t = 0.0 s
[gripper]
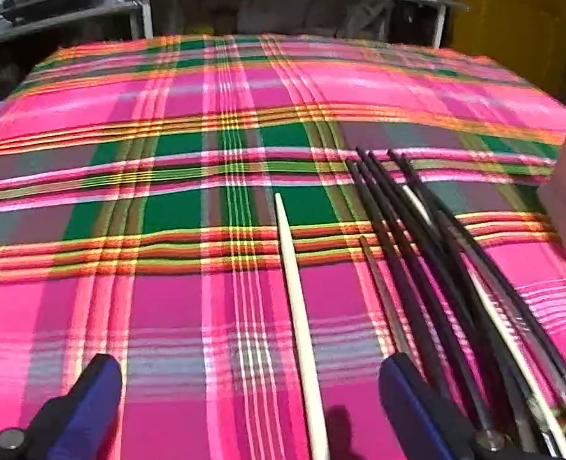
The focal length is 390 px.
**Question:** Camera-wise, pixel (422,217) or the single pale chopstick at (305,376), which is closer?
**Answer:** single pale chopstick at (305,376)

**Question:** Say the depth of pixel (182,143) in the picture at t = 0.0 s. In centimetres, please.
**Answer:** 27.6

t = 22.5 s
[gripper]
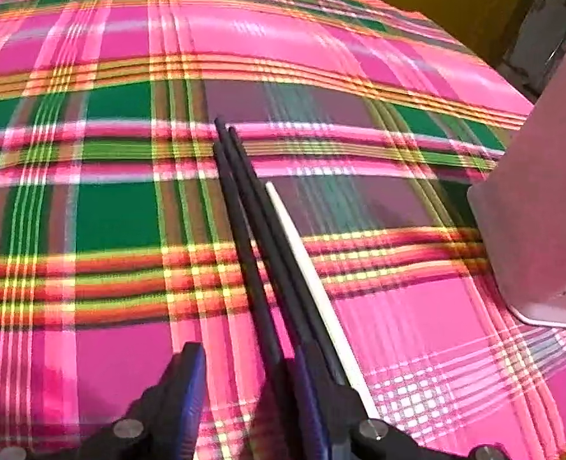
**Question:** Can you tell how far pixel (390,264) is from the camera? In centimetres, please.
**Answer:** 17.0

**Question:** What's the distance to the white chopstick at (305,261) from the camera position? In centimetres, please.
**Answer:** 15.6

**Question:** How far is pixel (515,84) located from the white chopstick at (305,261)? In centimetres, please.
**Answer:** 373.8

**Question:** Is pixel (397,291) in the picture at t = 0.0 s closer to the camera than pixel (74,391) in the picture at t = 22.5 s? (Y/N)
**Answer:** N

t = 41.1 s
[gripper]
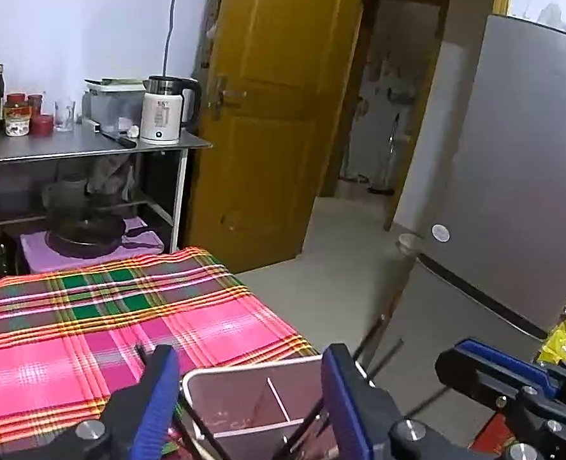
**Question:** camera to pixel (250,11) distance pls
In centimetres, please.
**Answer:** 139.3

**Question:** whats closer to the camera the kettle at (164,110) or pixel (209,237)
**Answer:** kettle at (164,110)

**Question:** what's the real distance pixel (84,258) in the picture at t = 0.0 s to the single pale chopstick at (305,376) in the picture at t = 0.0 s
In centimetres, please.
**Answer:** 12.7

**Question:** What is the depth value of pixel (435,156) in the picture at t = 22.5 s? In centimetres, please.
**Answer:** 24.4

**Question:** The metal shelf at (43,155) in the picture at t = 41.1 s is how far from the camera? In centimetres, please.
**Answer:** 101.4

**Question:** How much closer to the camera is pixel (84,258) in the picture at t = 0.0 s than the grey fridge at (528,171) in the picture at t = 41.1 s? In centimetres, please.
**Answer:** 69.7

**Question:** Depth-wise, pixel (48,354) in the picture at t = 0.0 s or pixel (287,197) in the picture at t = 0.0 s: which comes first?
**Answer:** pixel (48,354) in the picture at t = 0.0 s

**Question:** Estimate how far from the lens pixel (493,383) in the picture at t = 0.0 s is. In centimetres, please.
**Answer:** 14.8

